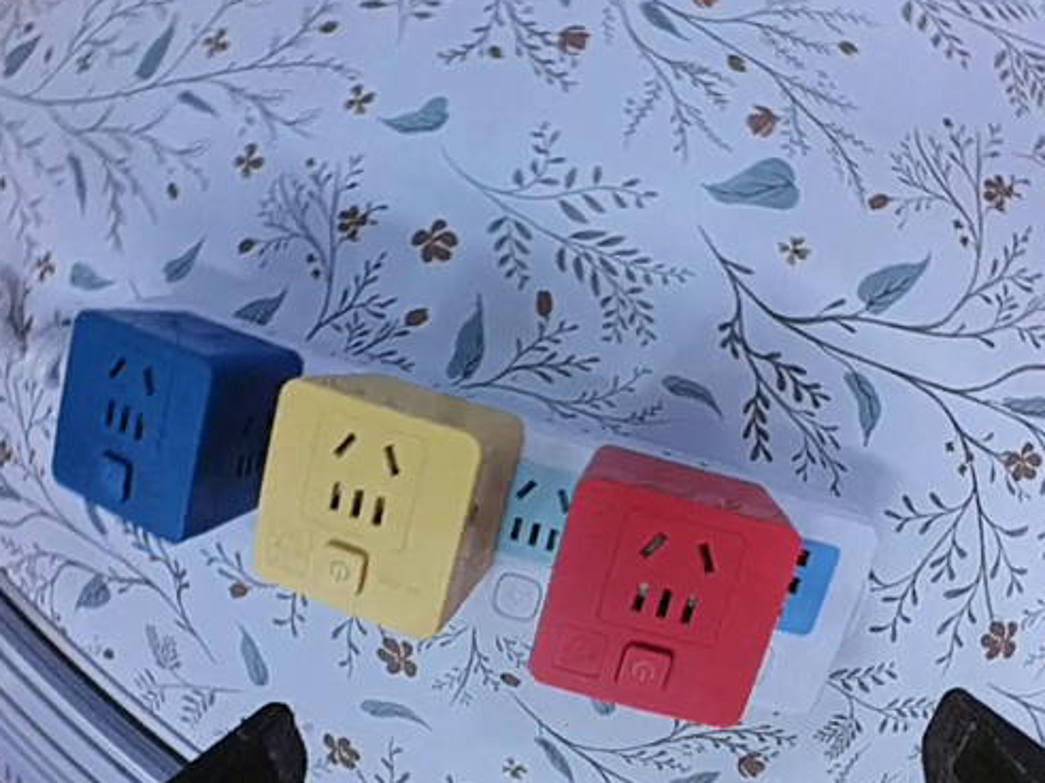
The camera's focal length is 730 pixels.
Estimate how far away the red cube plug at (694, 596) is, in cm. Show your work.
True size ≈ 5.8 cm
Opposite edges: (558, 560), (778, 618)
Apparent size = √((778 − 558)² + (618 − 560)²) = 228 px
Depth = focal length × true size / apparent size = 730 × 5.8 / 228 = 18.6 cm
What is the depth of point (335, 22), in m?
0.26
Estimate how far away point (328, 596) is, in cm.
18.2
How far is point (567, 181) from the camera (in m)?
0.26
